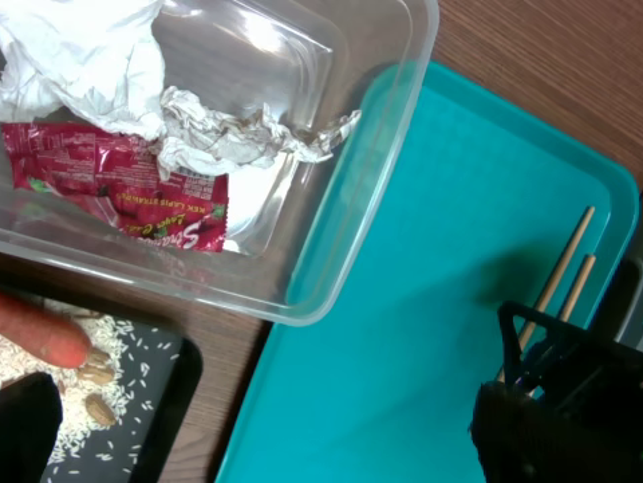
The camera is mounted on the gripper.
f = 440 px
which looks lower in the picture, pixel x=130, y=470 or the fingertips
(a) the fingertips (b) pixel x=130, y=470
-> b
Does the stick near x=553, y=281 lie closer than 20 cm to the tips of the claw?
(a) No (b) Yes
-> a
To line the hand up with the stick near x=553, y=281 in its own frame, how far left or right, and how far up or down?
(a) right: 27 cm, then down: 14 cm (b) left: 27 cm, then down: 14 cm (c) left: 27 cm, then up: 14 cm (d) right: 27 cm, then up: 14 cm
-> a
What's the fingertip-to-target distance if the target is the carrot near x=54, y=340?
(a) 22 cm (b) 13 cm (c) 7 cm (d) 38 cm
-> a
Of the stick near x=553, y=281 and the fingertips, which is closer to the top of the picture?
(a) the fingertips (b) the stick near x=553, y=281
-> b
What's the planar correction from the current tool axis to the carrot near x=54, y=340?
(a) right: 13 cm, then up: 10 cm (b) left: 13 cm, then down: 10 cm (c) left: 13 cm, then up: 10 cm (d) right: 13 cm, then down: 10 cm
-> b
